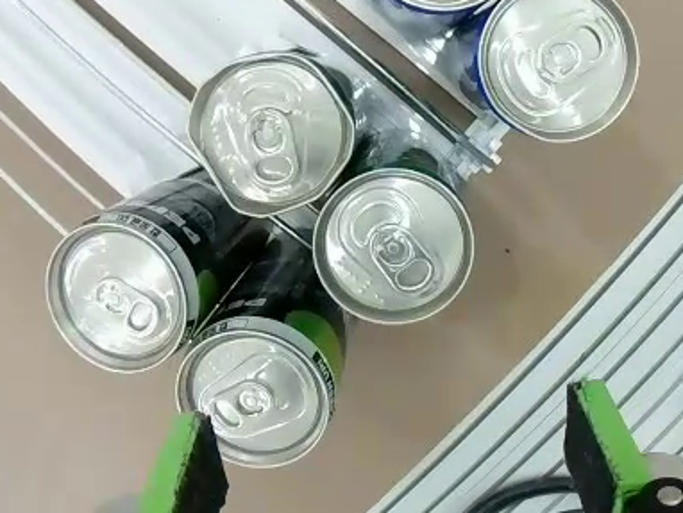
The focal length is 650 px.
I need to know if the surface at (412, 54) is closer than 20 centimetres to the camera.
No

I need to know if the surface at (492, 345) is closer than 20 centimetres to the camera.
No

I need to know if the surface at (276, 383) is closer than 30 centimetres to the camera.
Yes

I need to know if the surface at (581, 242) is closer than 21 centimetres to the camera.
No

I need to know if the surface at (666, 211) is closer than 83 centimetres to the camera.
Yes

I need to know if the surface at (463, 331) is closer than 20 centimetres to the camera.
No

